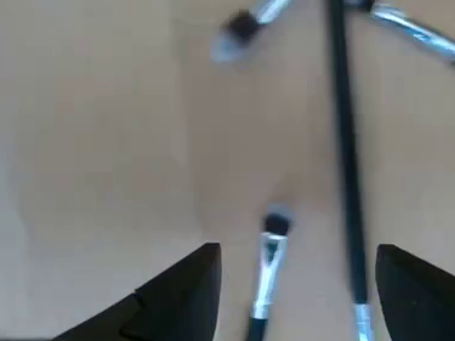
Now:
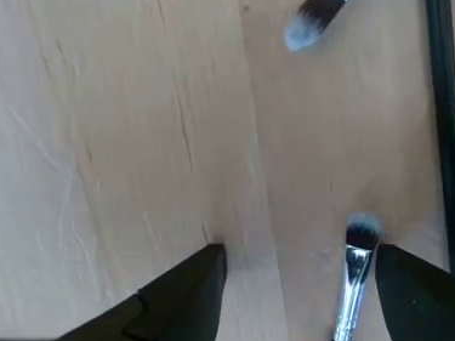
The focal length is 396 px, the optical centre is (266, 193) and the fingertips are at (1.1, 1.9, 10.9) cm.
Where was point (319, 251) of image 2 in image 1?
[238, 235]
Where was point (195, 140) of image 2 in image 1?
[126, 132]
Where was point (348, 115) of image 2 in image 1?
[265, 119]
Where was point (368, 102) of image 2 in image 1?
[282, 108]
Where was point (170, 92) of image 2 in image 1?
[99, 87]
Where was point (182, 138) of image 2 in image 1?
[110, 130]
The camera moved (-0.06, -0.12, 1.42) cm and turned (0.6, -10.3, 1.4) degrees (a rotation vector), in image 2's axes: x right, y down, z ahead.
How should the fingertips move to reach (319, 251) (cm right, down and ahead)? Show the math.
Same point in image 1: (238, 235)
Lens distortion: small
Corrected for the turn = (238, 235) rotated by (-0.6, 10.3, -1.4) degrees = (311, 239)
Disparity in y = 239 - 251 = -12 px
Pixels from centre = 239 - 193 = 46 px
Depth = (focal length * move down - pixels from centre * move ahead) / disparity = (396 * (-0.12) - 46 * 1.42) / (-12) = (-47.52 - 65.32) / (-12) = -112.84 / (-12) = 9.4 cm
Right of the camera = (x - centre x) * depth / focal length = (319 - 266) * 9.4 / 396 = 1.3 cm
Down from the camera = (y - centre y) * depth / focal length = (251 - 193) * 9.4 / 396 = 1.4 cm
From the fingertips = (right, down, depth) - fingertips = (1.3, 1.4, 9.4) - (1.1, 1.9, 10.9) = (0.2, -0.5, -1.5) cm
Between the fingers? yes
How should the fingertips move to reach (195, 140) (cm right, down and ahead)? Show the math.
Same point in image 1: (126, 132)
Lens distortion: small
Corrected for the turn = (126, 132) rotated by (-0.6, 10.3, -1.4) degrees = (201, 141)
Disparity in x = 201 - 195 = 6 px, too small to triangulate
Depth by eye ~ 9.3 cm
Right of the camera = (x - centre x) * depth / focal length = (195 - 266) * 9.3 / 396 = -1.7 cm
Down from the camera = (y - centre y) * depth / focal length = (140 - 193) * 9.3 / 396 = -1.2 cm
From the fingertips = (right, down, depth) - fingertips = (-1.7, -1.2, 9.3) - (1.1, 1.9, 10.9) = (-2.8, -3.1, -1.6) cm
Between the fingers? no
